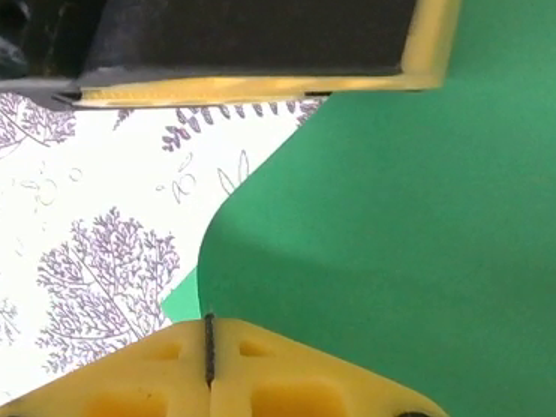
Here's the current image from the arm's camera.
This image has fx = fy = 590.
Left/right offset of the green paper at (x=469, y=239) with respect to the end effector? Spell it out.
Six centimetres to the right
